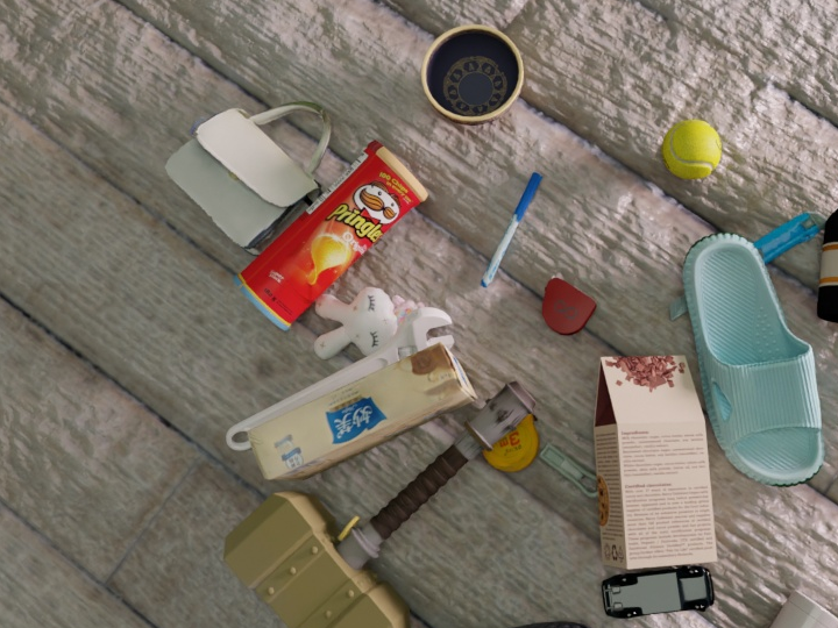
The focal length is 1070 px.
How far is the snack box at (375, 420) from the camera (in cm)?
108.0
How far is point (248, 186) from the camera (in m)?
1.150
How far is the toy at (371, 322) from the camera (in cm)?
115.9
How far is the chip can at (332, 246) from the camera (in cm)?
115.8
